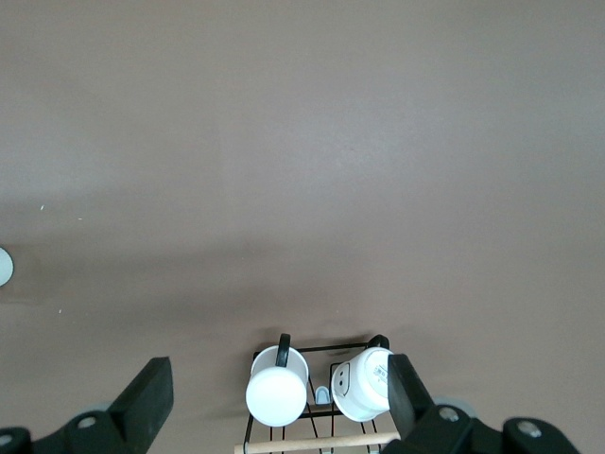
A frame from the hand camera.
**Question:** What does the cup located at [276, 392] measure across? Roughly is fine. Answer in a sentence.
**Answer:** Edge to edge, the cup located at [276, 392] spans 8 cm.

